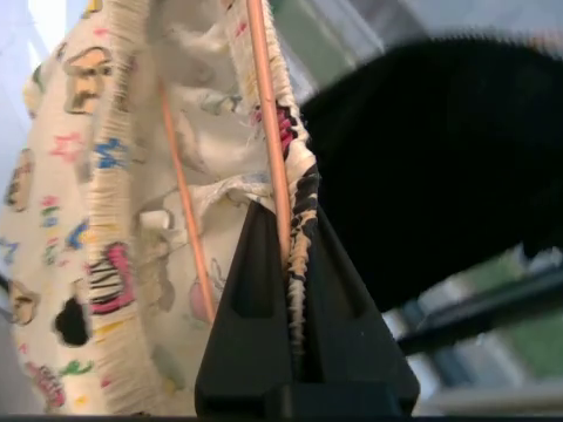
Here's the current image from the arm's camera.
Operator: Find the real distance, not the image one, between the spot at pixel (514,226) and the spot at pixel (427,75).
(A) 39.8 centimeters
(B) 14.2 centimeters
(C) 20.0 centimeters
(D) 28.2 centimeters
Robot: D
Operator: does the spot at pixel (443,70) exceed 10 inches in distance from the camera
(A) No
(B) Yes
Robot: B
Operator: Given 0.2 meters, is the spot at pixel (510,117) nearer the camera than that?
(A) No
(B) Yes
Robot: A
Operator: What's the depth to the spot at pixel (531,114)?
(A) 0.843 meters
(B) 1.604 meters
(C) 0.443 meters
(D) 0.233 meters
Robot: C
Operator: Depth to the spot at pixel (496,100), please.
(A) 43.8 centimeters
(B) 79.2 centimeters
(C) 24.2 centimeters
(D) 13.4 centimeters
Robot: A
